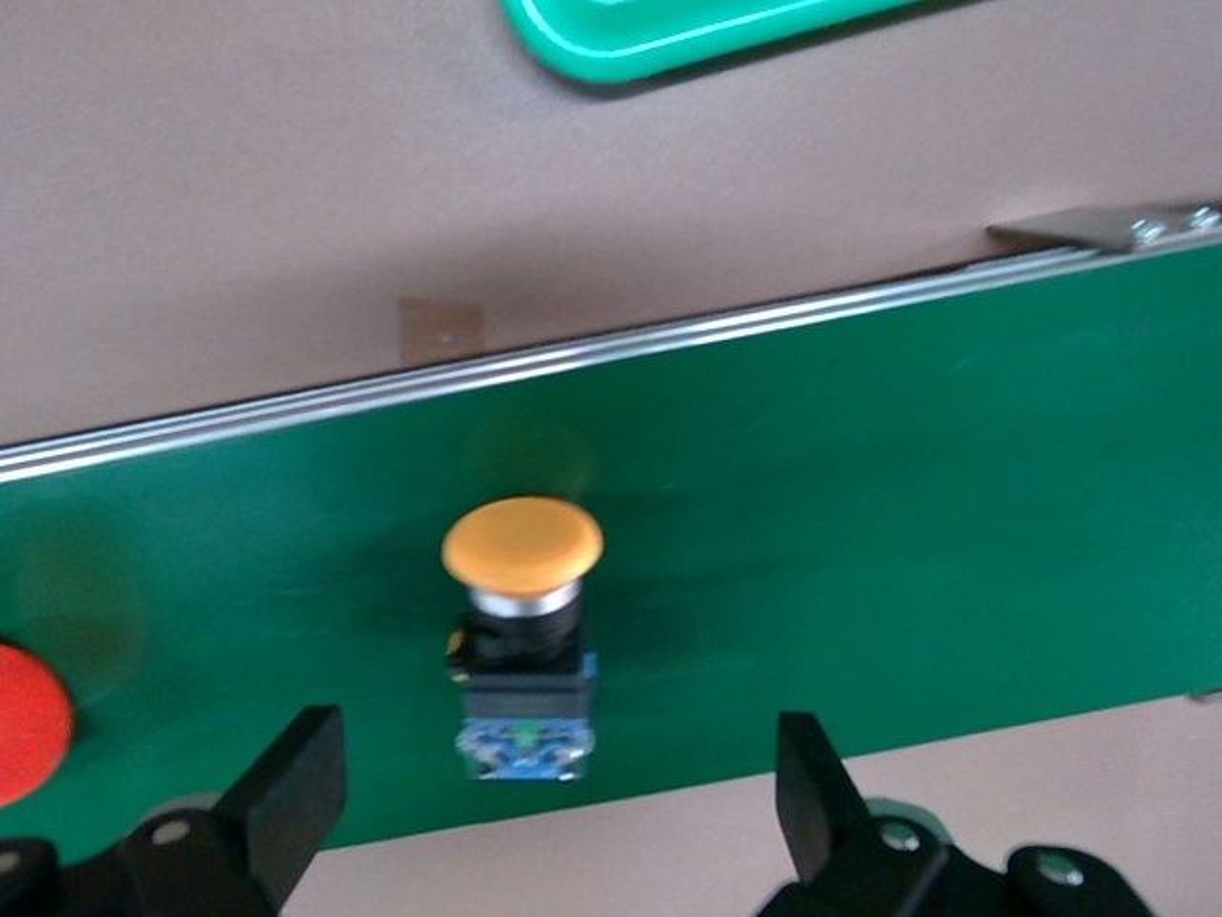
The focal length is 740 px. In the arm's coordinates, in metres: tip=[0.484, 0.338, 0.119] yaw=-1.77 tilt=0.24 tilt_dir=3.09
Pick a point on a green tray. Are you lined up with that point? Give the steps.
Green tray: pixel (596, 39)
Where the gripper would land: (568, 648)
Offset right in the image ≈ 0.012 m
Offset up in the image ≈ 0.151 m
Image right, in the arm's axes = (cos(yaw), sin(yaw)) = (cos(-1.77), sin(-1.77)) = (-0.198, -0.980)
Image up, in the arm's axes = (-sin(yaw), cos(yaw)) = (0.980, -0.198)
Move = offset right × image right + offset up × image up = 0.012 × (-0.198, -0.980) + 0.151 × (0.980, -0.198) = (0.146, -0.042) m
New position = tip + move = (0.484, 0.338) + (0.146, -0.042) = (0.630, 0.296) m
Length of the move = √(0.146² + (-0.042)²) = 0.152 m
Lined up (within 0.02 m)? 0.152 ≥ 0.02, so no
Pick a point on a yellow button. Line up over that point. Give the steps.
Yellow button: pixel (524, 545)
Where the gripper would land: (568, 648)
Offset right in the image ≈ -0.010 m
Offset up in the image ≈ 0.026 m
Image right, in the arm's axes = (cos(yaw), sin(yaw)) = (cos(-1.77), sin(-1.77)) = (-0.198, -0.980)
Image up, in the arm's axes = (-sin(yaw), cos(yaw)) = (0.980, -0.198)
Move = offset right × image right + offset up × image up = -0.010 × (-0.198, -0.980) + 0.026 × (0.980, -0.198) = (0.027, 0.005) m
New position = tip + move = (0.484, 0.338) + (0.027, 0.005) = (0.511, 0.343) m
Length of the move = √(0.027² + 0.005²) = 0.027 m
Lined up already (within 0.02 m)? 0.027 ≥ 0.02, so no
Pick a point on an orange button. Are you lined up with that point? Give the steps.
Orange button: pixel (35, 707)
Where the gripper would land: (568, 648)
Offset right in the image ≈ -0.156 m
Offset up in the image ≈ -0.026 m
Image right, in the arm's axes = (cos(yaw), sin(yaw)) = (cos(-1.77), sin(-1.77)) = (-0.198, -0.980)
Image up, in the arm's axes = (-sin(yaw), cos(yaw)) = (0.980, -0.198)
Move = offset right × image right + offset up × image up = -0.156 × (-0.198, -0.980) + (-0.026) × (0.980, -0.198) = (0.005, 0.158) m
New position = tip + move = (0.484, 0.338) + (0.005, 0.158) = (0.489, 0.496) m
Length of the move = √(0.005² + 0.158²) = 0.158 m
Lined up (within 0.02 m)? 0.158 ≥ 0.02, so no
